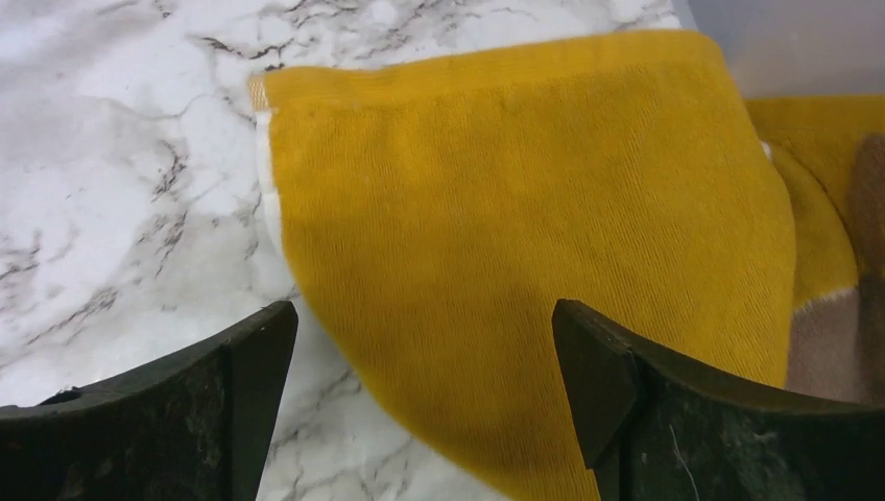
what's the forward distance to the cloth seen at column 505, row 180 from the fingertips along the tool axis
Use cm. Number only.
4.6
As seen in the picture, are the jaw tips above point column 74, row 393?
yes
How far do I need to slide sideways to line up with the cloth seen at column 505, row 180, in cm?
right 2.9
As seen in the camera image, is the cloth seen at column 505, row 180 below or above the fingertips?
above
